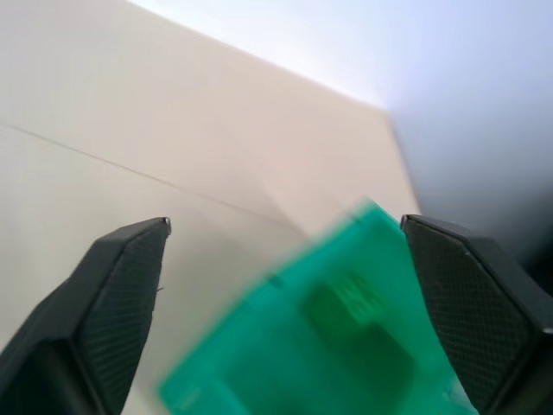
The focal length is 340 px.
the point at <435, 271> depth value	8.3 cm
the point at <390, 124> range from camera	65.7 cm
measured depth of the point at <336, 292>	23.2 cm
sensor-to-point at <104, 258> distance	6.9 cm
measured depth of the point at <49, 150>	28.2 cm
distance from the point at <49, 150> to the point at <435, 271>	30.8 cm
